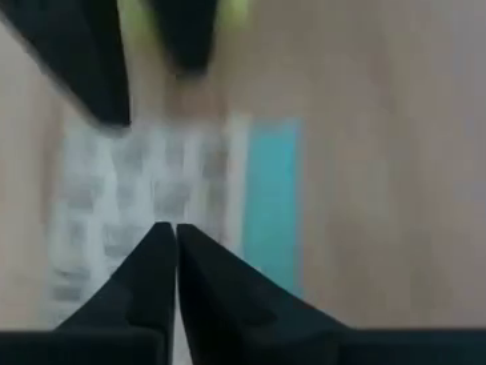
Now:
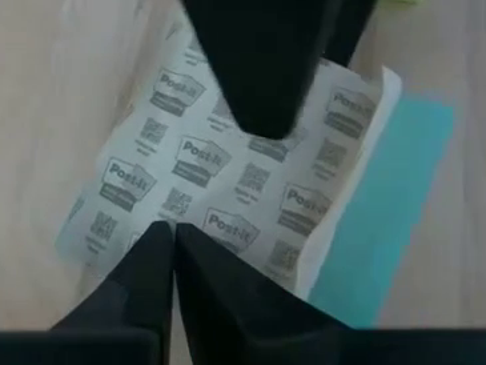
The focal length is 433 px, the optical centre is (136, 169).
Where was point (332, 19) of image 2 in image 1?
moved
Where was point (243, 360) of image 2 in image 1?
on the gripper
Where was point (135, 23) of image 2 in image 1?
[44, 133]
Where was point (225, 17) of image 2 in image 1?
moved
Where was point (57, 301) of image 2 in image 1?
hidden
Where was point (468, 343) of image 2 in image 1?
on the gripper
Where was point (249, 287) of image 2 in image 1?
on the gripper
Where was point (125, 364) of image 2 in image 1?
on the gripper
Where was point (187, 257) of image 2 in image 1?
on the gripper
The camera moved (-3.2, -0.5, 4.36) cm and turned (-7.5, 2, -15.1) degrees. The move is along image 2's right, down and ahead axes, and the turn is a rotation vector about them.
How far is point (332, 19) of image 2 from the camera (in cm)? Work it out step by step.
Match in image 1: it moved, so can't triangulate
Depth by eye ≈ 7.2 cm
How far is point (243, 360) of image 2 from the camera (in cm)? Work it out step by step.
Match in image 1: it moves with the camera, so can't triangulate
Depth by eye ≈ 6.0 cm
